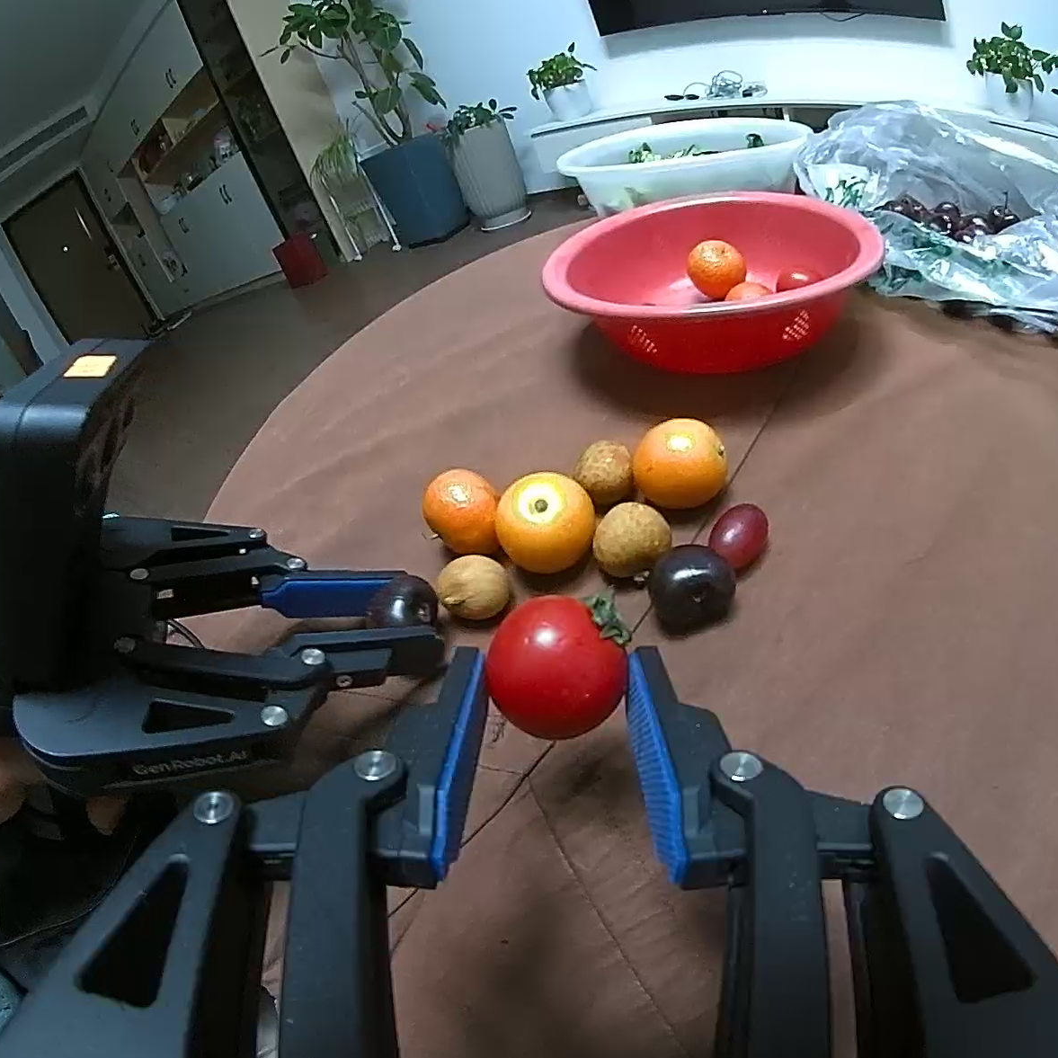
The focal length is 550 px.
**Tell me which of the white tub at pixel column 678, row 161 and the red tomato at pixel column 556, row 680 sits nearer to the lens.
(A) the red tomato
(B) the white tub**
A

**What's the grasp width for the red tomato at pixel column 556, row 680?
(A) 1.8 inches
(B) 1.2 inches**
B

